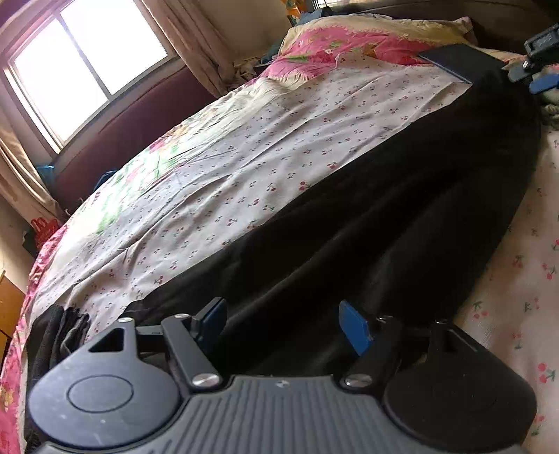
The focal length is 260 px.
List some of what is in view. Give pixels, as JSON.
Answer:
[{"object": "window", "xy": [80, 70]}, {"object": "cherry-print sheet", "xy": [227, 168]}]

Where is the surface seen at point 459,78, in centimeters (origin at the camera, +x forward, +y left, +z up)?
(34.7, -34.4, 32.4)

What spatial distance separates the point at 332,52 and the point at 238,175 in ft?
1.776

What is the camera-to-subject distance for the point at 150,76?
5.316ft

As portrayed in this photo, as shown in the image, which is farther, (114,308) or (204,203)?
(204,203)

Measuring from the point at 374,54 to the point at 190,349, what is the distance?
0.738 meters

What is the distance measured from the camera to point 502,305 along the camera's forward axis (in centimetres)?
12.6

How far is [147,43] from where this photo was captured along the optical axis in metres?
1.531

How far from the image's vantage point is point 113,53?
143.9 cm

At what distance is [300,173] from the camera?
33.0 centimetres

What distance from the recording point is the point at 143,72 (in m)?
1.618

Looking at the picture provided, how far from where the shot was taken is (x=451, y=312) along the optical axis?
0.136 meters

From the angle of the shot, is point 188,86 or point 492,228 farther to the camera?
point 188,86

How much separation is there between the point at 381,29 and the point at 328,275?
30.92 inches

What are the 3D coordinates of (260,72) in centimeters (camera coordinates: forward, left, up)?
(156.8, 16.8, 121.9)

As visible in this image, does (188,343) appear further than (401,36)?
No

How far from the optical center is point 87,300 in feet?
1.177

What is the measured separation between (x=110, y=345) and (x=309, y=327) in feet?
0.380
